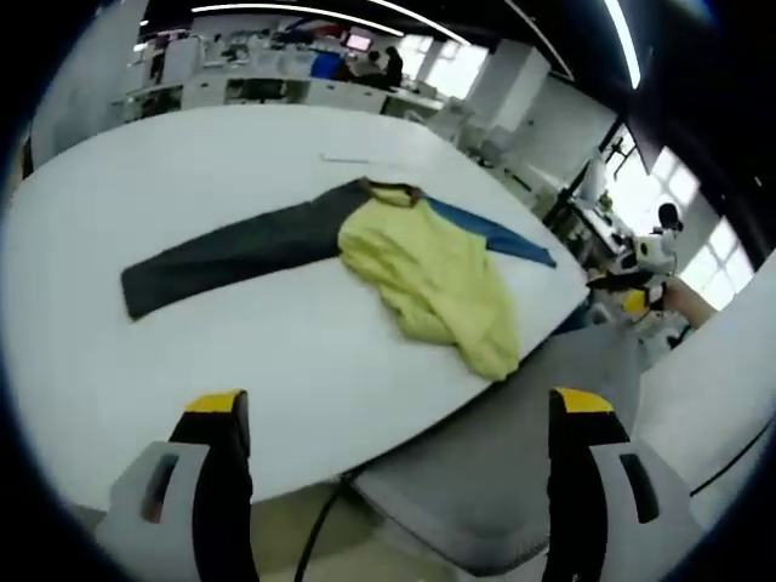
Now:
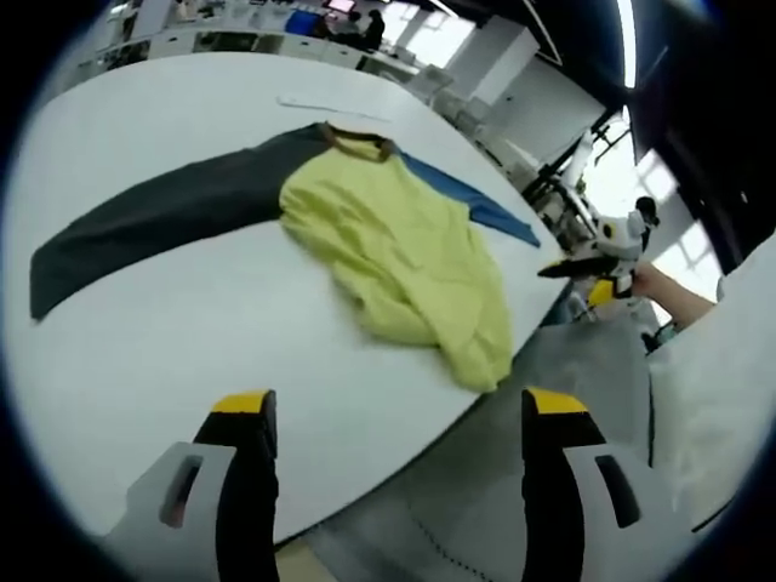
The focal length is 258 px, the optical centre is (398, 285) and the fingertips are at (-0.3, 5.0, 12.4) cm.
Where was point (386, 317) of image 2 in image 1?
[419, 323]
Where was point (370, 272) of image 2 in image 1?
[406, 291]
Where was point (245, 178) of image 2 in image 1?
[309, 226]
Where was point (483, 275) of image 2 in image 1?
[495, 293]
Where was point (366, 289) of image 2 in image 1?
[404, 303]
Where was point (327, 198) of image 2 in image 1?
[371, 240]
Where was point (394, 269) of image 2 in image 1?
[423, 290]
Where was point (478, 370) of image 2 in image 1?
[489, 364]
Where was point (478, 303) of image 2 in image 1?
[489, 314]
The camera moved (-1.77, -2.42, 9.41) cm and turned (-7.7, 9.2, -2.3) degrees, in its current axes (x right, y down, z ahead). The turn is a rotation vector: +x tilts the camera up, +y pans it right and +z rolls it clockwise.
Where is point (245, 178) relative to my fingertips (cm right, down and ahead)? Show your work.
In image 1: (309, 226)
Lens distortion: too large to triangulate
Depth by eye: about 22.8 cm
Right of the camera: about -16.7 cm
Down from the camera: about -11.6 cm
Offset = (right, down, depth) - fingertips = (-16.7, -11.6, 22.8) - (-0.3, 5.0, 12.4) = (-16.4, -16.6, 10.4) cm
Would closing now pinch that exact spot? no
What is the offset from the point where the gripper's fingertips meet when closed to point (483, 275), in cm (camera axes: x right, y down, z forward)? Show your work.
In image 1: (495, 293)
Lens distortion: too large to triangulate
Depth by eye: about 33.1 cm
Right of the camera: about 11.3 cm
Down from the camera: about -1.2 cm
Offset = (right, down, depth) - fingertips = (11.3, -1.2, 33.1) - (-0.3, 5.0, 12.4) = (11.6, -6.2, 20.7) cm
Would closing now pinch that exact spot? no
